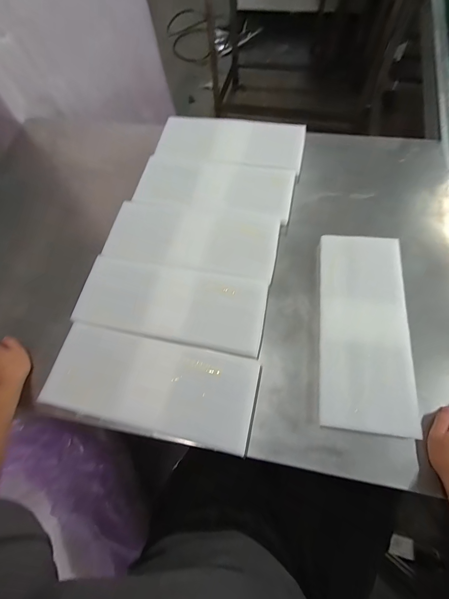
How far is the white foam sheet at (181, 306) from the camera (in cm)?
59.0
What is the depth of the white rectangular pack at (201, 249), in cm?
63.9
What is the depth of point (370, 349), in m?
0.538
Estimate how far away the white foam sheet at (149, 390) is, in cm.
54.2
